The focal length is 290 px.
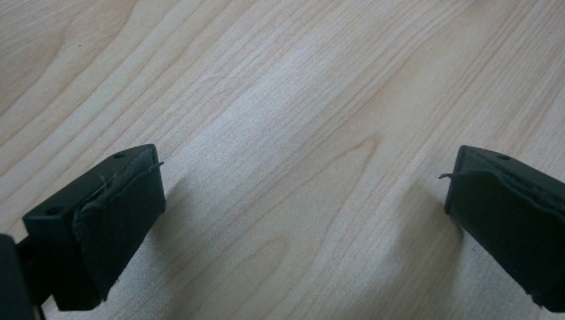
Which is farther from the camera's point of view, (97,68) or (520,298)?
(97,68)

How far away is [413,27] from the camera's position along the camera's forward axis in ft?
0.416

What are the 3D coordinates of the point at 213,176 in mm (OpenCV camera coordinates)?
(-24, 6, 100)

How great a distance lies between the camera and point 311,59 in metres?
0.120

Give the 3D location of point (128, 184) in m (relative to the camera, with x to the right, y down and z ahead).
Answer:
(-0.038, 0.006, 0.070)

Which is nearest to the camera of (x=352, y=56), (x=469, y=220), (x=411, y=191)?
(x=469, y=220)

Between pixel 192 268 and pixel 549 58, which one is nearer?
pixel 192 268

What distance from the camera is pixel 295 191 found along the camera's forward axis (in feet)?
0.323

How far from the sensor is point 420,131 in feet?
0.352

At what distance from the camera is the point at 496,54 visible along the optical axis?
0.121m

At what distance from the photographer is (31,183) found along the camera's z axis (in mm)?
99

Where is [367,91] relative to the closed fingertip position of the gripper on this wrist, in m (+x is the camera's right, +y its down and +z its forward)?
(0.023, -0.029, 0.002)

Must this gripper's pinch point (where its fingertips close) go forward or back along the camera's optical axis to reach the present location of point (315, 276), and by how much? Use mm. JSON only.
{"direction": "back", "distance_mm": 23}

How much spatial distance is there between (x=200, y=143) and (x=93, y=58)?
0.207 feet

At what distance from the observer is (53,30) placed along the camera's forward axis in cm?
12.6

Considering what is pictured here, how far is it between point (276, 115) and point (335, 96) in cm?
2.4

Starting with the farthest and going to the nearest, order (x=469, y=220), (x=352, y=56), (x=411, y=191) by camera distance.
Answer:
(x=352, y=56), (x=411, y=191), (x=469, y=220)

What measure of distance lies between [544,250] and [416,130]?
0.057 m

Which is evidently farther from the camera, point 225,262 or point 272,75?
point 272,75

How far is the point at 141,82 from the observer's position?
0.115 meters

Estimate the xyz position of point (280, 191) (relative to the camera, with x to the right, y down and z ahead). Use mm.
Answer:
(-1, 11, 98)

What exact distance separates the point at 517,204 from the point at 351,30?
0.094m

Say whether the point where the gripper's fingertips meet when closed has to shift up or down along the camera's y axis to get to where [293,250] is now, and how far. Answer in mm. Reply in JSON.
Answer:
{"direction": "down", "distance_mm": 26}

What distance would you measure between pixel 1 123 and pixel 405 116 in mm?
152

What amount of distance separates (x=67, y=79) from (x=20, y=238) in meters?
0.062

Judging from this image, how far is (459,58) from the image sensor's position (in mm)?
120

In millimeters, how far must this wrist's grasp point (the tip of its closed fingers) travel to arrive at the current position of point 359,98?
33
